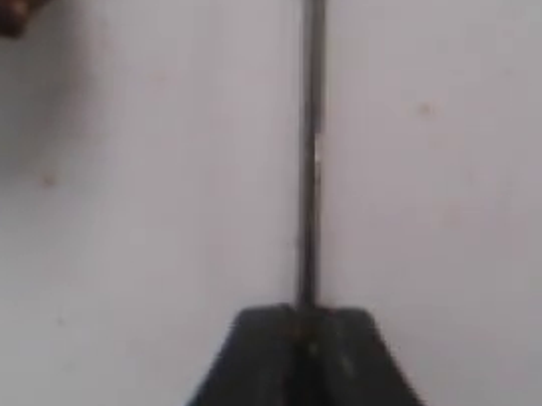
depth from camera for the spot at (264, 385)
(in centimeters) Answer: 9.7 cm.
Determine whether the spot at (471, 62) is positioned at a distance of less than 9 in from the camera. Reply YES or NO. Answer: YES
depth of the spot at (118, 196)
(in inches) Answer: 4.6 in.
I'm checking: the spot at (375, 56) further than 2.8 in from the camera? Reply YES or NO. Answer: YES
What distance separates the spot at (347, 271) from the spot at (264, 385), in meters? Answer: It comes to 0.025 m.
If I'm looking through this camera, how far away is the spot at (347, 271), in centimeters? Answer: Close to 11.8 cm.
